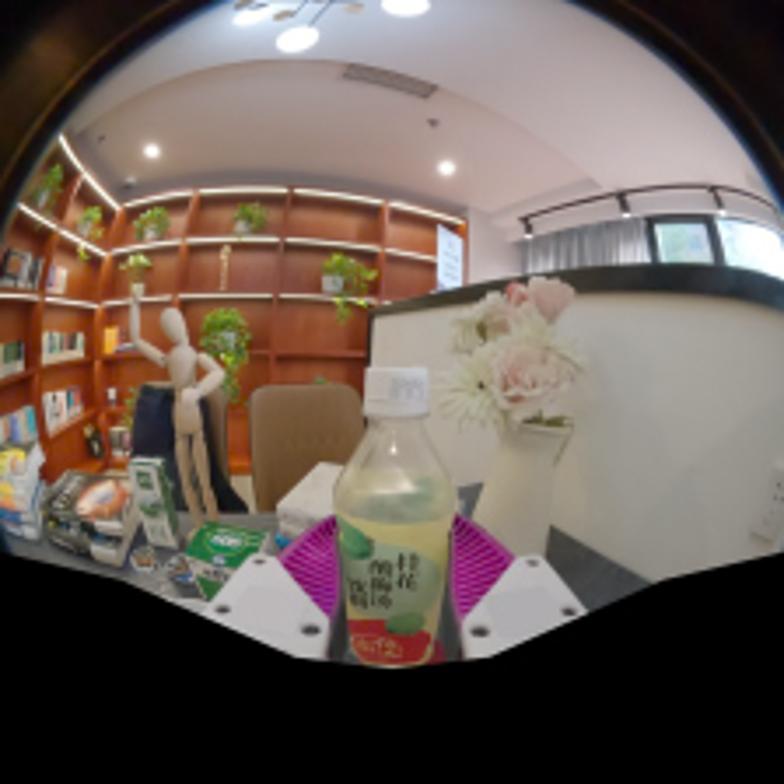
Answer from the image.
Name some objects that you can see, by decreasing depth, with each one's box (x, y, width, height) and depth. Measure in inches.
green potted plant: [322, 252, 56, 70], 85.4 in
white flower vase: [322, 276, 21, 18], 84.4 in
green potted plant: [200, 308, 52, 94], 76.4 in
green potted plant: [234, 203, 32, 35], 72.6 in
brown chair: [248, 385, 116, 126], 37.8 in
white tissue box: [276, 462, 67, 77], 14.7 in
white flower vase: [472, 424, 98, 132], 12.6 in
wooden mannequin figure: [130, 294, 94, 238], 11.8 in
green and white carton: [130, 458, 48, 92], 11.3 in
green and white carton: [186, 522, 80, 80], 9.6 in

